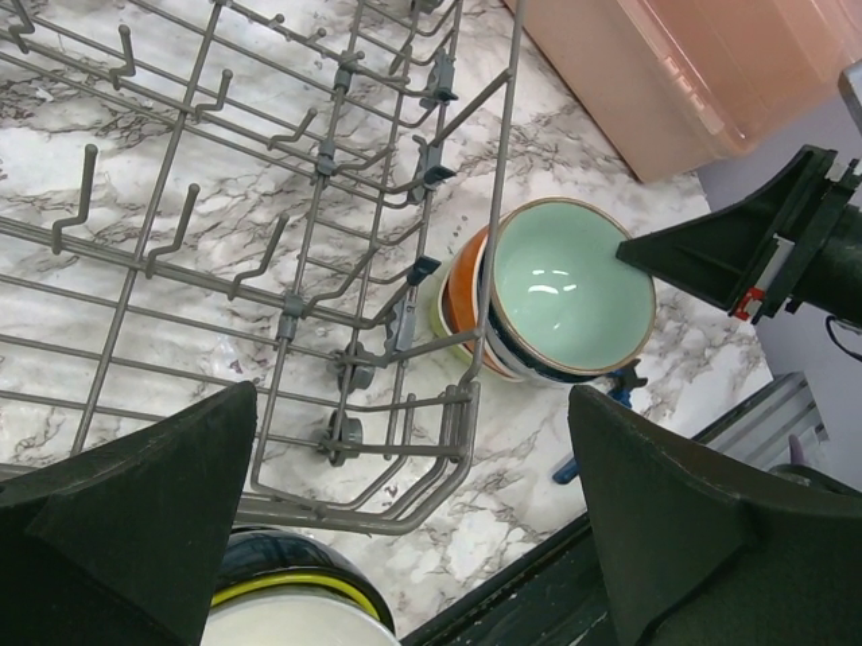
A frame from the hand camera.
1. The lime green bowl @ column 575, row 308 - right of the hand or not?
yep
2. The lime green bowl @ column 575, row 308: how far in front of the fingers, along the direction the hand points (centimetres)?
17 centimetres
